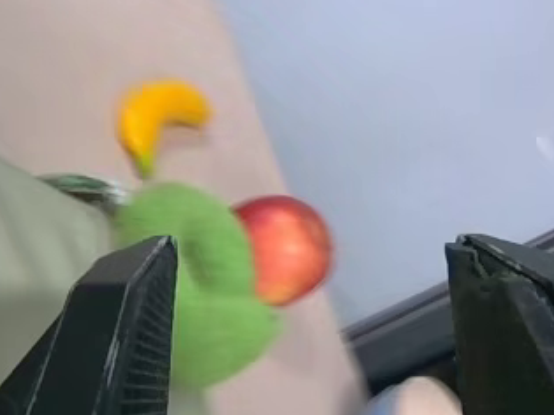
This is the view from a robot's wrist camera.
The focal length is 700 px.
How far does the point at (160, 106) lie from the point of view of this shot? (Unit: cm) 53.5 centimetres
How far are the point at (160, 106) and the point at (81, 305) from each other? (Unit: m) 0.474 metres
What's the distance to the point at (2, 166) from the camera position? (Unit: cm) 17.9 centimetres
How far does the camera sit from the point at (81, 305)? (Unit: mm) 75 millimetres
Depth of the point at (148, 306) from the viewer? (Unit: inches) 3.2 inches
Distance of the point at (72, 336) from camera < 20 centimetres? yep
